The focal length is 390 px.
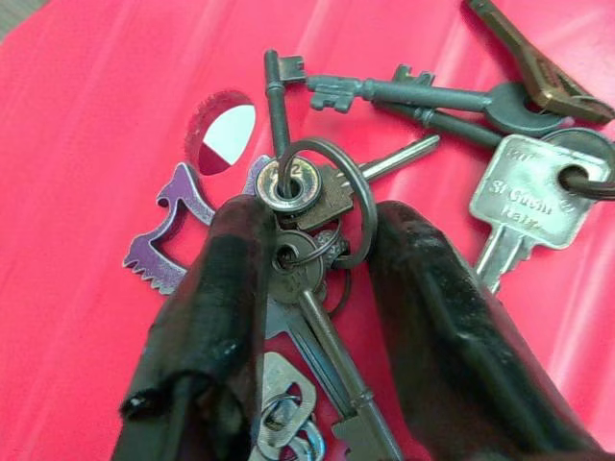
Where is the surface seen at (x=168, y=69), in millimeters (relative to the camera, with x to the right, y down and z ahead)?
(-53, -60, 147)

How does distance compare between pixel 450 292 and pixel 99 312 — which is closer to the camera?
pixel 450 292

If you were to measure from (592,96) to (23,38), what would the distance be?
0.220 m

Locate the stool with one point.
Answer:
(97, 115)

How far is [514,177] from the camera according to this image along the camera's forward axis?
0.098m

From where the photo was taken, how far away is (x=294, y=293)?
0.357ft

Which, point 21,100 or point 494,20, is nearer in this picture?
point 494,20

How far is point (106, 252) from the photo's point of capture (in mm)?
136

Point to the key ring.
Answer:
(366, 204)

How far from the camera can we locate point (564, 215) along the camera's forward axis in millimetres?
93

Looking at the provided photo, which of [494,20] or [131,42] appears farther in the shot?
[131,42]

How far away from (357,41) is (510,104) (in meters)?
0.053

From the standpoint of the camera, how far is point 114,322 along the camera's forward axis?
129mm

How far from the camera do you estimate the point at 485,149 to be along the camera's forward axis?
0.107 meters

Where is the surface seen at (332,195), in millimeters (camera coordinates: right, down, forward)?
(8, -9, 112)

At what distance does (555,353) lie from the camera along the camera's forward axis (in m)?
0.096

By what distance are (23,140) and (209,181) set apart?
0.306 ft

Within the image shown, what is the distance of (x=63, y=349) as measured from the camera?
13.3 cm
